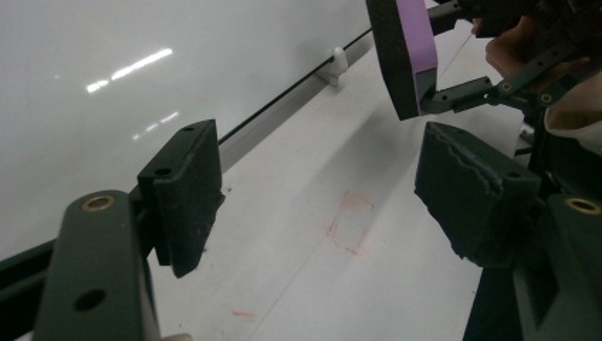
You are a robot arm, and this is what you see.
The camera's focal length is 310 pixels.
> depth of the spot at pixel <92, 50>
Measure in centimetres.
13.4 centimetres
> Compute the depth of the spot at pixel <33, 29> in camera coordinates. Measure in centimetres.
11.8 centimetres
> If I'm looking through this camera, how far away is the spot at pixel <472, 267>? Measure in centimetres.
22.8 centimetres
> From where the camera stands, is the spot at pixel <386, 198> or the spot at pixel <401, 299> closer?
the spot at pixel <401, 299>
> Compare the depth of the spot at pixel <158, 279> and the spot at pixel <234, 137>. Which is farther?
the spot at pixel <234, 137>
